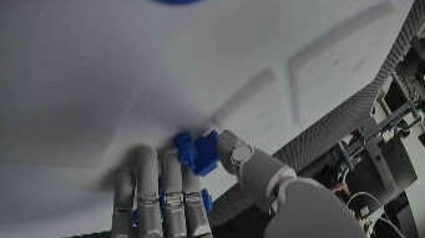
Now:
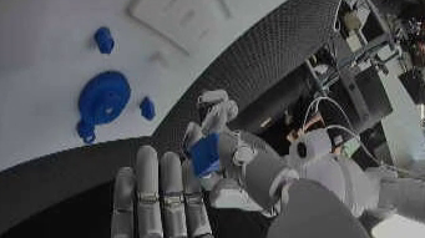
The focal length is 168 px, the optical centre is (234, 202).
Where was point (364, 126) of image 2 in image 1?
[390, 197]
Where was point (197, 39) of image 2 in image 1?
[264, 144]
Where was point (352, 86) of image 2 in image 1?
[378, 157]
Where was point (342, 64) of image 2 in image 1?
[368, 136]
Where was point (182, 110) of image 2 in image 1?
[229, 195]
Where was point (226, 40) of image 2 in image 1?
[285, 141]
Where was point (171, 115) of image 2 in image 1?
[218, 199]
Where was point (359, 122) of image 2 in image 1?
[385, 193]
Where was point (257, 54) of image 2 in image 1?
[304, 145]
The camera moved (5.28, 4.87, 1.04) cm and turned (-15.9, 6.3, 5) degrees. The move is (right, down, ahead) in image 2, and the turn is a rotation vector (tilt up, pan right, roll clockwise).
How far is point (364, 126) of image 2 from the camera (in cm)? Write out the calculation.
Match in image 1: (390, 197)
Lens distortion: too large to triangulate
Estimated depth ≈ 83.6 cm
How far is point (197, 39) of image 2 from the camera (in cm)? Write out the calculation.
Match in image 1: (264, 144)
Lens distortion: too large to triangulate
Estimated depth ≈ 16.4 cm
